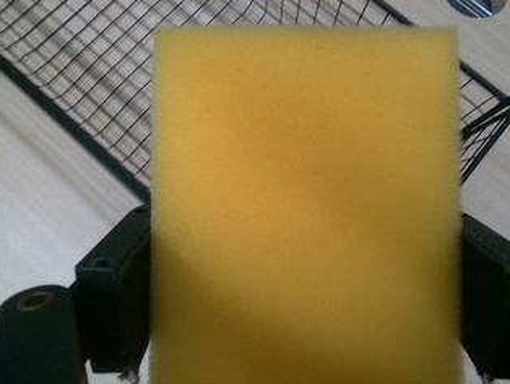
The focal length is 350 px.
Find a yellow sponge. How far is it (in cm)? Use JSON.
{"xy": [306, 212], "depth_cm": 7.5}
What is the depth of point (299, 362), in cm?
7.5
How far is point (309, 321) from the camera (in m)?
0.075
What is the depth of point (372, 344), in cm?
7.5
